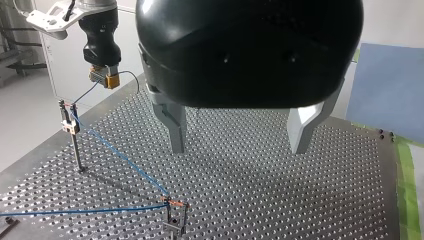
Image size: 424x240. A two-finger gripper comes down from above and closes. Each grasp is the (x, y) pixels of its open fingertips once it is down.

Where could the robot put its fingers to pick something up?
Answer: [[60, 123], [78, 107]]

